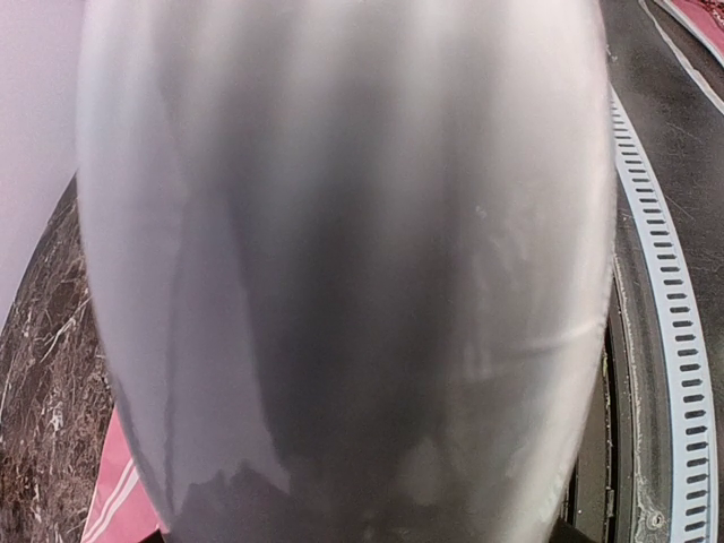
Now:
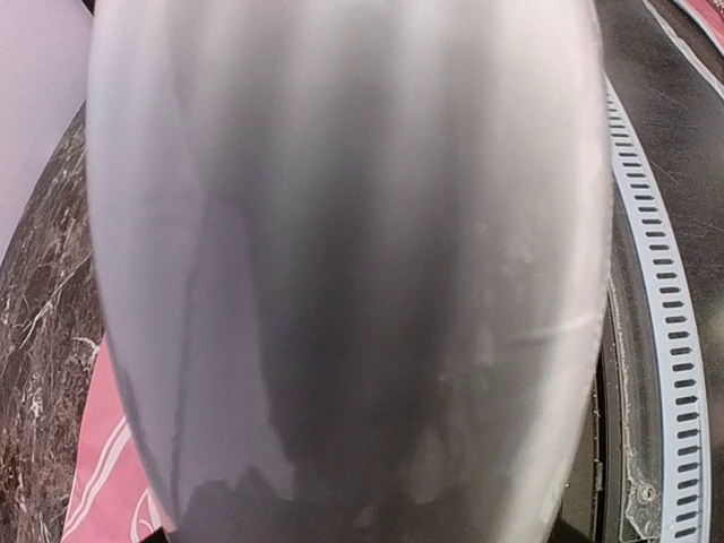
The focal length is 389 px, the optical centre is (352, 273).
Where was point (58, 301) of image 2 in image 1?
[81, 318]
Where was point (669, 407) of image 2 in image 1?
[679, 437]
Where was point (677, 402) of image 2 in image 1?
[687, 432]
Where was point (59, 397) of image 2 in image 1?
[80, 413]
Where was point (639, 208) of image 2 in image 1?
[655, 244]
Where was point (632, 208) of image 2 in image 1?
[648, 244]
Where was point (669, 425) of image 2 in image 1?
[678, 454]
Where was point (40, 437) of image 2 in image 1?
[59, 450]
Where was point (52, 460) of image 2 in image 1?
[71, 474]
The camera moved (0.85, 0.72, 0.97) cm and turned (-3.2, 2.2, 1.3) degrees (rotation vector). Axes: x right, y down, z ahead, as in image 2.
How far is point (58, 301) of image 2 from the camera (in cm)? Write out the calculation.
Same point in image 1: (81, 318)
Lens distortion: too large to triangulate
Depth by eye: about 35.6 cm
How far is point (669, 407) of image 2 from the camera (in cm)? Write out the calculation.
Same point in image 1: (679, 437)
Lens distortion: too large to triangulate
Depth by eye: about 17.6 cm
